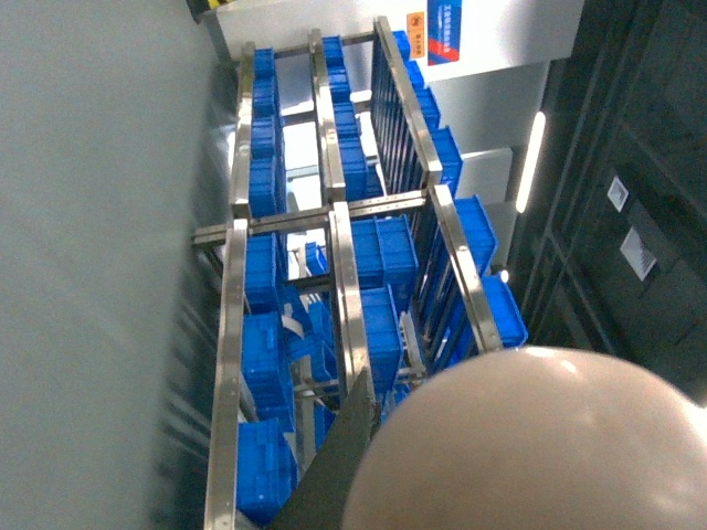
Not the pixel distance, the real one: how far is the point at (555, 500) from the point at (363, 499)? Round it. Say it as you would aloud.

three centimetres

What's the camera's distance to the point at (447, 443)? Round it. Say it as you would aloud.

seven centimetres

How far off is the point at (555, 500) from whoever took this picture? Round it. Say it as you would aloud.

six centimetres

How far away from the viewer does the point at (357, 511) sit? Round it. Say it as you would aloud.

seven centimetres

